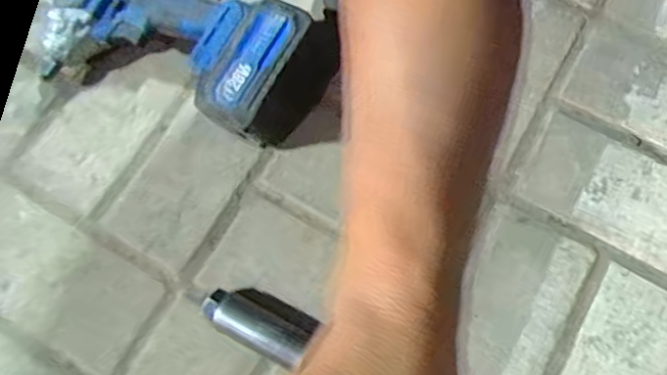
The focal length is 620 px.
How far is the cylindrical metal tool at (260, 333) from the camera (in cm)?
50.2
